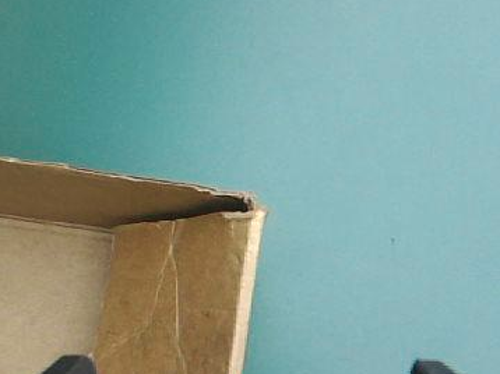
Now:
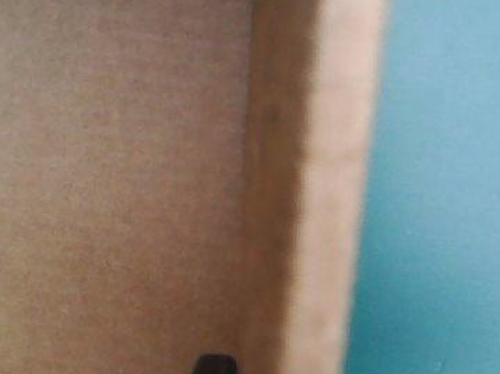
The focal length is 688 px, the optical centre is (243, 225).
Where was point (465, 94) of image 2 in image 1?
[286, 310]
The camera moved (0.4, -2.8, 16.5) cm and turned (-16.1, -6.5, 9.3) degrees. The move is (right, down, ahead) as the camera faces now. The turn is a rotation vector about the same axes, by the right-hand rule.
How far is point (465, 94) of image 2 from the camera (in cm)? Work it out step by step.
Match in image 1: (286, 310)
Lens distortion: small
Corrected for the turn = (286, 310) rotated by (16.1, 6.5, -9.3) degrees = (364, 101)
Disparity in x = 364 − 465 = -101 px
Pixels from centre = 364 − 243 = 121 px
Depth = (focal length × move right − pixels from centre × move ahead) ÷ disparity = (688 × 0.4 − 121 × 16.5) ÷ (-101) = (275.2 − 1996.5) ÷ (-101) = -1721.3 ÷ (-101) = 17.0 cm
